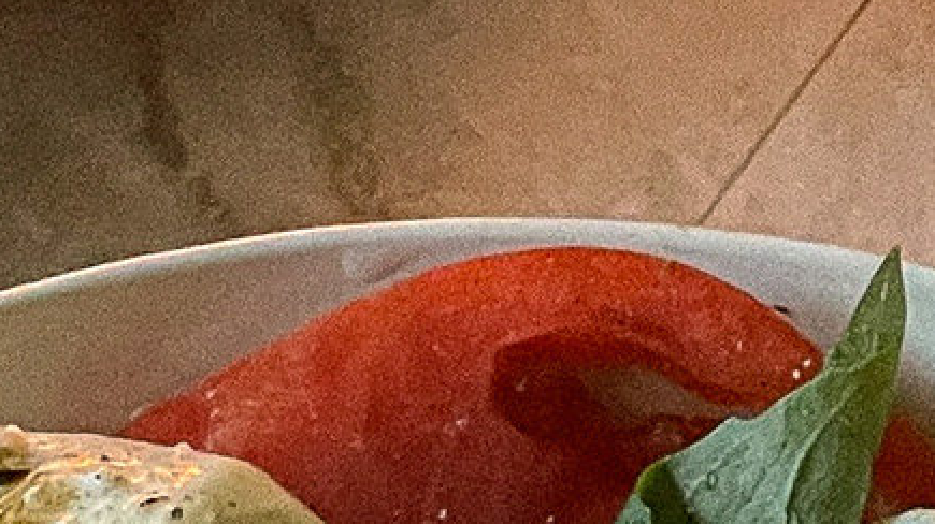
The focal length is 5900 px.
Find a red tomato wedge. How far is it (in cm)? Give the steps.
Pixel: (508, 417)
Edge pixels: (127, 432), (910, 424)
Apparent size = √((910 - 127)² + (432 - 424)²) = 783 px
Actual size ≈ 6.6 cm
Depth = focal length × actual size / apparent size = 5900 × 6.6 / 783 = 49.7 cm
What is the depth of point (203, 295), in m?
0.511
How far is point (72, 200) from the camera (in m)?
0.663
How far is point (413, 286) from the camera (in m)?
0.502
